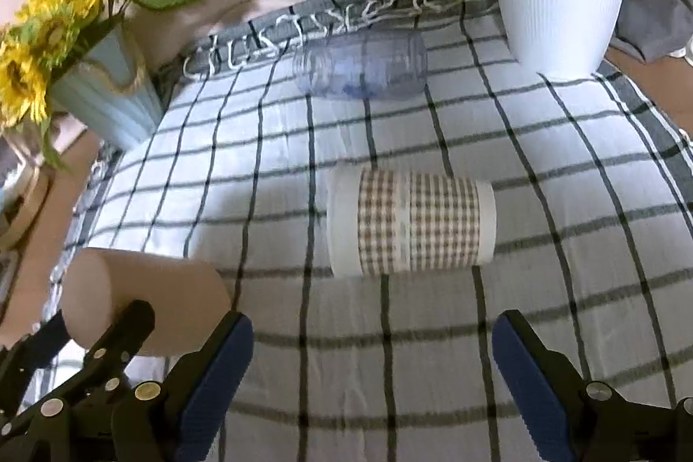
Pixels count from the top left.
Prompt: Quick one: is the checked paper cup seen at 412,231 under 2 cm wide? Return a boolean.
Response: false

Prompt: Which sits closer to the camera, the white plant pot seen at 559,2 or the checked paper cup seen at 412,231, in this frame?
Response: the checked paper cup

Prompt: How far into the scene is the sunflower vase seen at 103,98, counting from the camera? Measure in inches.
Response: 14.0 in

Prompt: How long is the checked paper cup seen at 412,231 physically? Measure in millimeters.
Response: 95 mm

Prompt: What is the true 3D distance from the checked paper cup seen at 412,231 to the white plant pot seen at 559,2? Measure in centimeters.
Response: 24.1 cm

